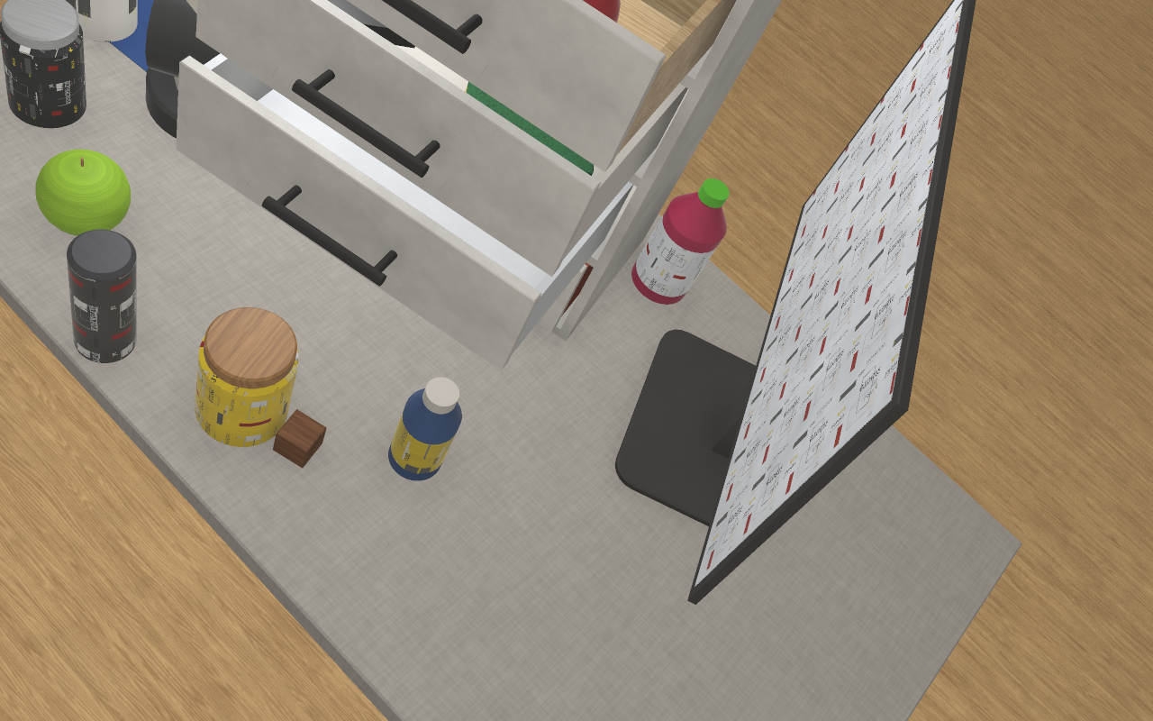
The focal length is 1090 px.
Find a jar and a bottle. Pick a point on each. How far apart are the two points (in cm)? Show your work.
Jar: at (43, 61), depth ≈ 103.9 cm
Bottle: at (426, 430), depth ≈ 96.1 cm
Difference in the image plane ≈ 51.0 cm
Depth difference = 103.9 − 96.1 = 7.8 cm
Total distance = √(difference in the image plane² + depth difference²) = √(51.0² + 7.8²) = 51.6 cm
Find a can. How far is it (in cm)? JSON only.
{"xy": [103, 295], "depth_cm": 90.9}
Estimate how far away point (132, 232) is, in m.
1.080
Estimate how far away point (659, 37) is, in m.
0.899
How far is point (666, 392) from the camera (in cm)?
117.1
